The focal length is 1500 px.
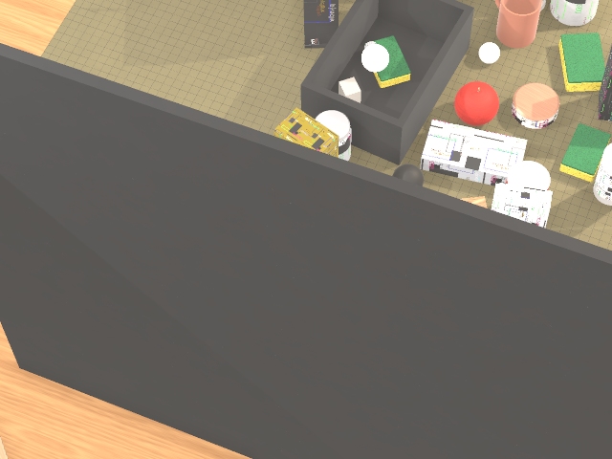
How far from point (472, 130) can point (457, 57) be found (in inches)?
6.55

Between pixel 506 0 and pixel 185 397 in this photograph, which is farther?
pixel 185 397

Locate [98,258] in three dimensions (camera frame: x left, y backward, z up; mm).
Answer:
(367, -2653, -52)

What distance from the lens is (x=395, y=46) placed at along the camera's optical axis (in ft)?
9.198

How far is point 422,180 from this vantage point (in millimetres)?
2640

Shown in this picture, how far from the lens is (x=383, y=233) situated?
2178mm

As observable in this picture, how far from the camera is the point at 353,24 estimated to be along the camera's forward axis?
2.745 meters

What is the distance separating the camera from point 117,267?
265.2 cm

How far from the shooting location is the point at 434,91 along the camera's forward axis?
271.9cm

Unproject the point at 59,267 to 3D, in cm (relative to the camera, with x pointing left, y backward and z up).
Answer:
(45.4, -275.5, -7.0)

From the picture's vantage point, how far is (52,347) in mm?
3121

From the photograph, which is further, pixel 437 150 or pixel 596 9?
pixel 596 9

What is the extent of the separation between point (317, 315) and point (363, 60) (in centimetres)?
51.7

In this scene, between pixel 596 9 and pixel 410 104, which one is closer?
pixel 410 104

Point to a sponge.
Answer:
[394, 66]

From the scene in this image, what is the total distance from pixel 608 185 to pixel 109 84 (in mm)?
934

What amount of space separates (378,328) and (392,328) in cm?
3.0

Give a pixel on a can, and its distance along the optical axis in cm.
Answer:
(535, 105), 272.5 cm

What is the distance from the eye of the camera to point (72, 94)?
2.203m
